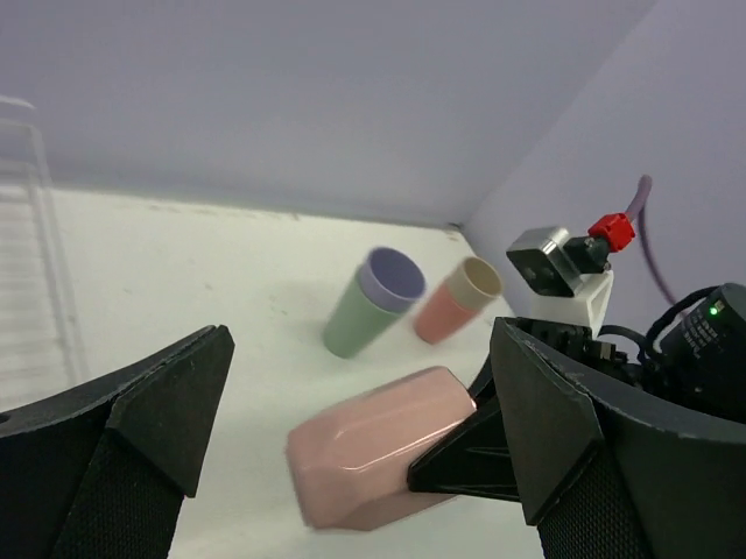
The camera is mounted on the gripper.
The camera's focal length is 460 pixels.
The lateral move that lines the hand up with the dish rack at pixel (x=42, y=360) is thirty-three centimetres left.
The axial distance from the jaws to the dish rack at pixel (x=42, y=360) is sixteen centimetres.
